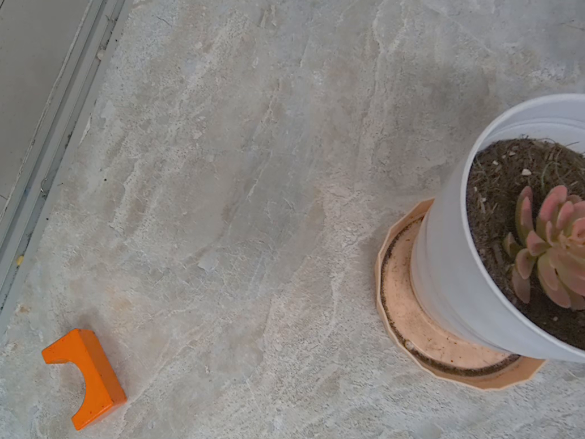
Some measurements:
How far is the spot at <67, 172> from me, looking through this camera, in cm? I'd say 32.1 centimetres.
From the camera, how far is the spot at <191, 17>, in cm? Looks like 38.0 centimetres.
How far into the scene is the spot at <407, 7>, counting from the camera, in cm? Depth: 39.8 centimetres.
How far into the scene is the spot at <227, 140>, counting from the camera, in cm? Roughly 34.0 centimetres.
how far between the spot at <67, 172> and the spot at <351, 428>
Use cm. Roughly 30.9 centimetres in a straight line.
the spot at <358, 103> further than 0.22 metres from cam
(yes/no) yes
